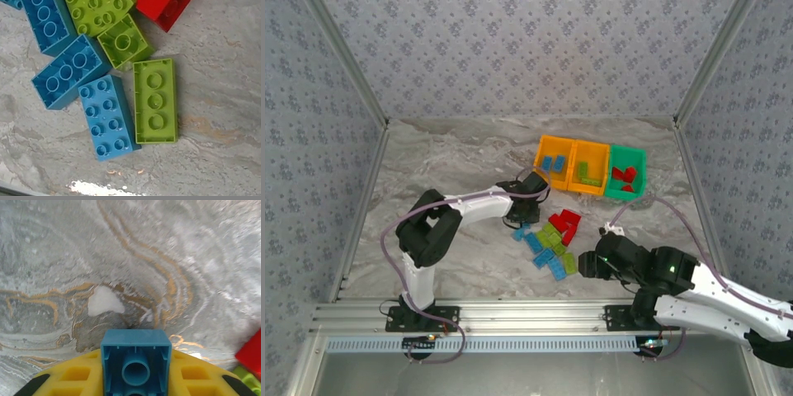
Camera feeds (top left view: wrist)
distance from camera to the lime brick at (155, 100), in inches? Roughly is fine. 9 inches.
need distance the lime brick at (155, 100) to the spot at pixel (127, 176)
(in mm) 68 millimetres.
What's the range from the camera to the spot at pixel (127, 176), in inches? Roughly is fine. 10 inches.
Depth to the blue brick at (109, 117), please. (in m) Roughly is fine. 0.24 metres.
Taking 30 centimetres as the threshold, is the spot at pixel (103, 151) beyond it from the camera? No.
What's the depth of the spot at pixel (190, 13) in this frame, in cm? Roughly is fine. 24 centimetres.
